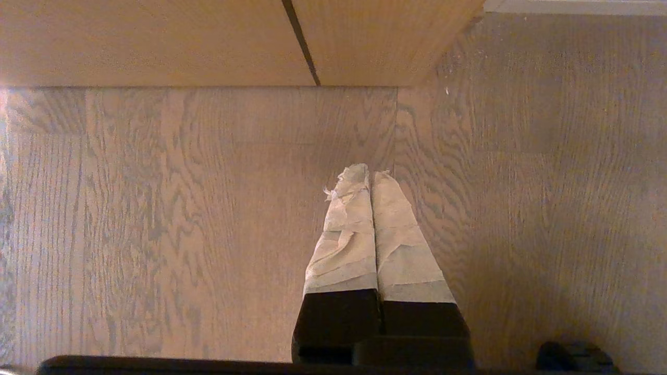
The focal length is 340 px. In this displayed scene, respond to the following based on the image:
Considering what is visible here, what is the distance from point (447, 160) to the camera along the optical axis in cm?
56.0

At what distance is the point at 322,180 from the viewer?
0.57 meters

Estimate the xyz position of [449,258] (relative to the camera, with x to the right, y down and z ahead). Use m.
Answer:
(0.192, 0.110, 0.571)

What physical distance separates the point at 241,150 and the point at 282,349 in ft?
1.16

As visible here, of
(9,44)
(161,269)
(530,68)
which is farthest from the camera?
(161,269)

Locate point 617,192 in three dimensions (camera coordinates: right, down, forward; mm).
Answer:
(465, 0, 555)

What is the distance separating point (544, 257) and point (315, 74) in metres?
0.48

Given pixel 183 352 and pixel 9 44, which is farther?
pixel 183 352

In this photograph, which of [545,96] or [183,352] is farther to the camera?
[183,352]

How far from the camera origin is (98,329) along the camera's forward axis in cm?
60.5

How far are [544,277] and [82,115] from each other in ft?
2.74

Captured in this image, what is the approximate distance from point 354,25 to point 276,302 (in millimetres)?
457

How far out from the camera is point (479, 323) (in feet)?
1.89

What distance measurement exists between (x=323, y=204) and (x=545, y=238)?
375 mm

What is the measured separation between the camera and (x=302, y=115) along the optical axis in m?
0.56

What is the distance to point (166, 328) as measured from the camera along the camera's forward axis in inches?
23.57

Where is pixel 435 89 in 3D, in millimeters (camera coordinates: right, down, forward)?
(163, -168, 553)

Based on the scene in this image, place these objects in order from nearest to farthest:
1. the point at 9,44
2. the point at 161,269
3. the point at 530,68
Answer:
the point at 9,44 → the point at 530,68 → the point at 161,269

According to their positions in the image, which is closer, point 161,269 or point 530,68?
point 530,68

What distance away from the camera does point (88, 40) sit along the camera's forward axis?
0.35m

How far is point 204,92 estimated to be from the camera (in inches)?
22.25

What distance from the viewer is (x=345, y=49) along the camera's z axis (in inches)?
14.80

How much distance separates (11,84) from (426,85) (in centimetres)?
67.2
